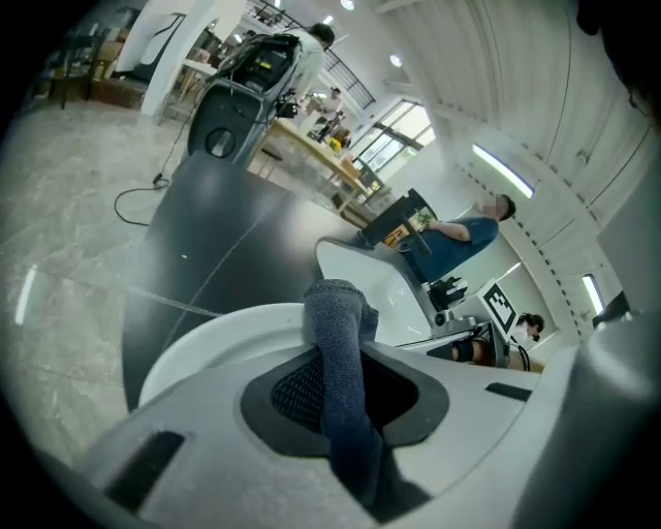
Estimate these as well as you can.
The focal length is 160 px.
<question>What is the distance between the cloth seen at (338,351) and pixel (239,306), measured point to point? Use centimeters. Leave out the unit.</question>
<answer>8.2</answer>
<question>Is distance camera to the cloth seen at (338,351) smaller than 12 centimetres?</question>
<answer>yes</answer>
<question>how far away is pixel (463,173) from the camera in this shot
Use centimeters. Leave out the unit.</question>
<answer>298.3</answer>
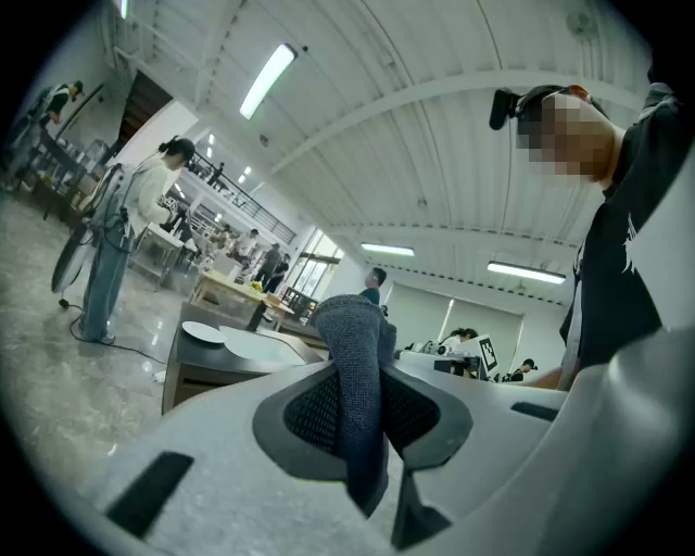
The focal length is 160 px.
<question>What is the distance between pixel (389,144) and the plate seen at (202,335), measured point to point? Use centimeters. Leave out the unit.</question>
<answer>222.5</answer>
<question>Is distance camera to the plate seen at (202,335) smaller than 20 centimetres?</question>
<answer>no</answer>
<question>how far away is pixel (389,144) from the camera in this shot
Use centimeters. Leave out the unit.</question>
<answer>151.8</answer>
